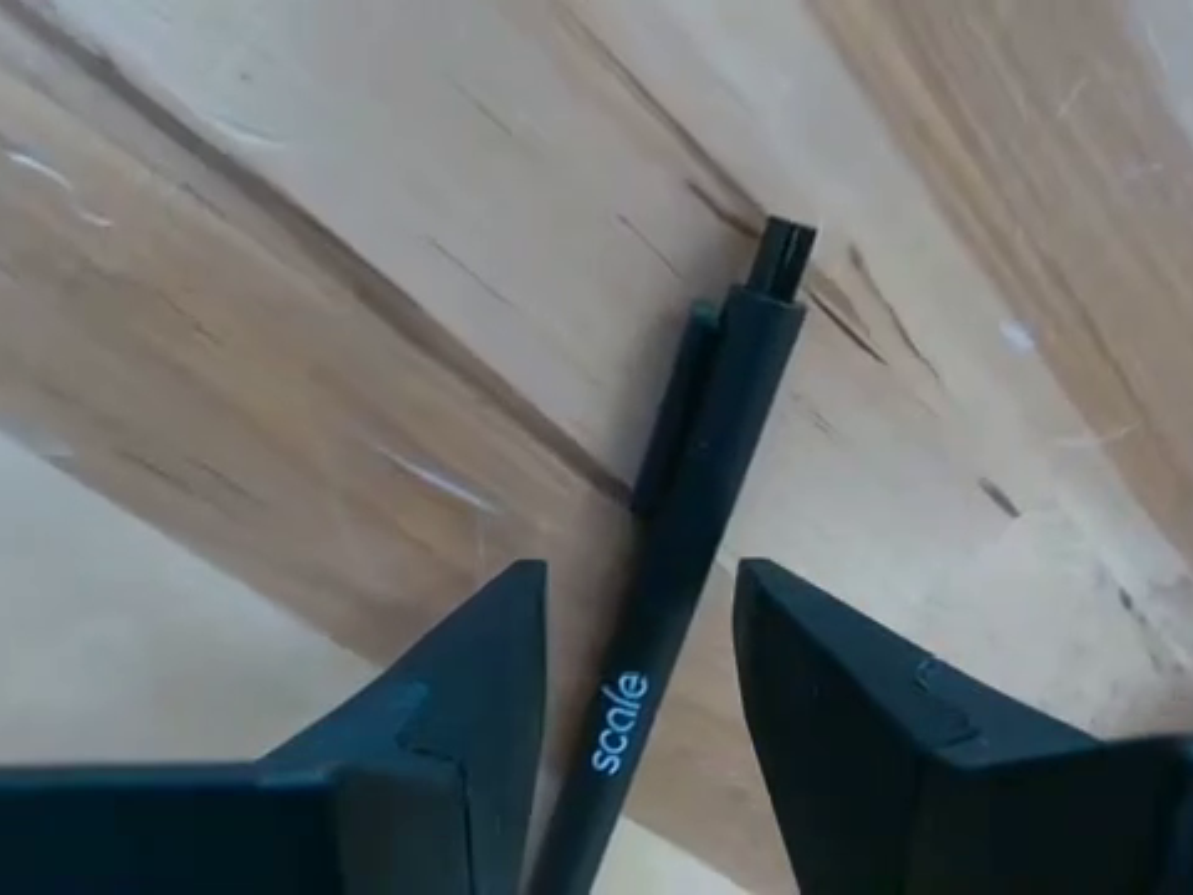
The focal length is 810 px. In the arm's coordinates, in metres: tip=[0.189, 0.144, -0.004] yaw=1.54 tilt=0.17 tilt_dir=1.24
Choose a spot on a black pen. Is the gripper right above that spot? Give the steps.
Black pen: at (682, 533)
Where the gripper would land: (636, 570)
Error right in the image ≈ 0.006 m
Error up in the image ≈ 0.006 m
Image right, in the arm's axes = (cos(yaw), sin(yaw)) = (cos(1.54), sin(1.54)) = (0.031, 1.000)
Image up, in the arm's axes = (-sin(yaw), cos(yaw)) = (-1.000, 0.031)
Move = error right * image right + error up * image up = 0.006 * (0.031, 1.000) + 0.006 * (-1.000, 0.031) = (-0.006, 0.006) m
Target = tip + move = (0.189, 0.144) + (-0.006, 0.006) = (0.183, 0.150) m
Distance to move = sqrt((-0.006)^2 + 0.006^2) = 0.008 m
Lined up (within 0.02 m)? 0.008 < 0.02, so yes
